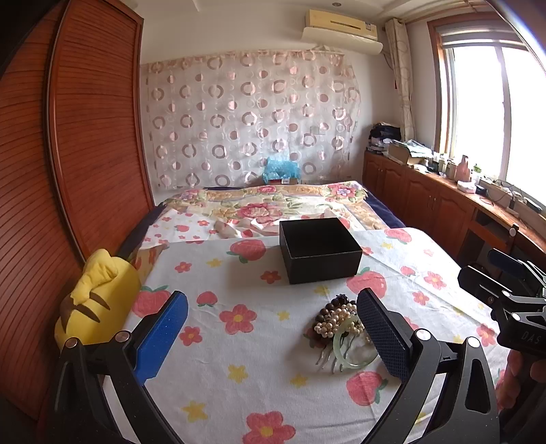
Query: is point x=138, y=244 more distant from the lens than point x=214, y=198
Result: No.
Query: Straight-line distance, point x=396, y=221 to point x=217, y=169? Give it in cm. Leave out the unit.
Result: 173.2
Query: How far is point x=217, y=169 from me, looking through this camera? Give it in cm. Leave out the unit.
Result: 206.7
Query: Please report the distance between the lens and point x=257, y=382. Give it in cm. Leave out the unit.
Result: 19.9
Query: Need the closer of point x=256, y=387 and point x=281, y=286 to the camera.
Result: point x=256, y=387
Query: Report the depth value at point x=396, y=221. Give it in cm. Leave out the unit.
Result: 109.7
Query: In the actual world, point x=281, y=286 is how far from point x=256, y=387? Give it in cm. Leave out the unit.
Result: 17.7
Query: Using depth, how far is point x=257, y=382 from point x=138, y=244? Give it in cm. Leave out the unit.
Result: 84.4
